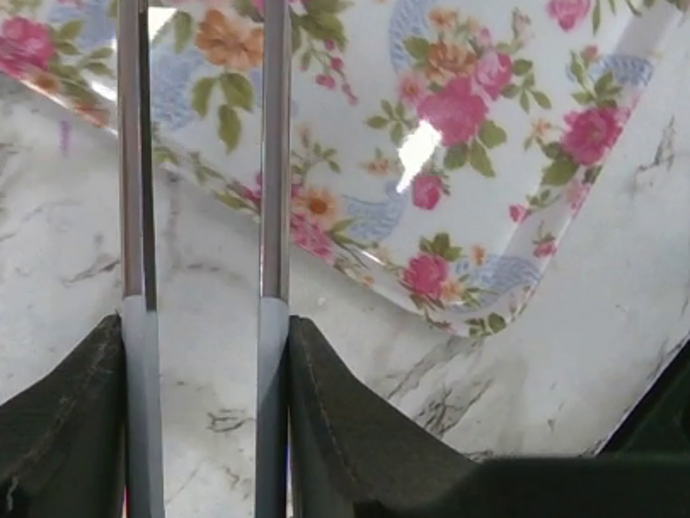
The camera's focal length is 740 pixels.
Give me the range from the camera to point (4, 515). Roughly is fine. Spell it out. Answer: Six centimetres.
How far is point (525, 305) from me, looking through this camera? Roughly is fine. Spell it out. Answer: Twenty-seven centimetres.
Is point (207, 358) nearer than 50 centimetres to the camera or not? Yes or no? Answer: Yes.
